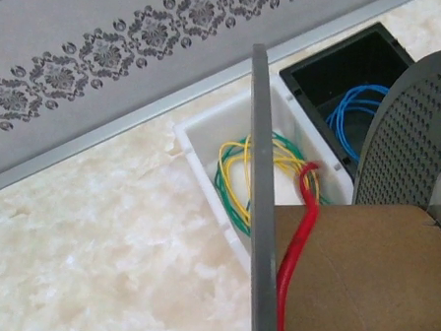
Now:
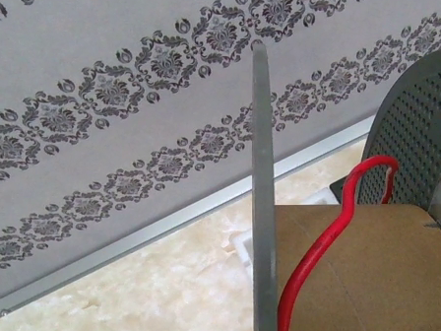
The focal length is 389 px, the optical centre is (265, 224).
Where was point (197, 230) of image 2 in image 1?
[139, 134]
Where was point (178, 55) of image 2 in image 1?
out of view
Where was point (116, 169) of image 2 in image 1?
[43, 52]
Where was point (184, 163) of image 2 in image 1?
[123, 55]
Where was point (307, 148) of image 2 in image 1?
hidden
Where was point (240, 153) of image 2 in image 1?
[187, 51]
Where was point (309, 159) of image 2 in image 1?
hidden
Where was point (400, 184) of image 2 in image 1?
moved
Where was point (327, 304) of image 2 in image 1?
moved
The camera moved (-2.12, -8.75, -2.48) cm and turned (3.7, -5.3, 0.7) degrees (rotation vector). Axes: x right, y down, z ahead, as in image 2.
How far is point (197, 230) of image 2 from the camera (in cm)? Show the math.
In image 1: (139, 134)
Lens distortion: small
With the camera's turn undone = (139, 134) rotated by (-3.7, 5.3, -0.7) degrees = (178, 163)
Parallax in y = 163 - 230 = -67 px
Pixels from centre = 163 - 224 = -61 px
Depth = (focal length * move down - pixels from centre * move ahead) / parallax = (389 * (-8.75) - (-61) * (-2.48)) / (-67) = (-3403.75 - 151.28) / (-67) = -3555.03 / (-67) = 53.1 cm
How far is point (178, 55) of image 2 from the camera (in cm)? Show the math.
In image 1: out of view, so can't triangulate
Depth by eye ≈ 37.2 cm
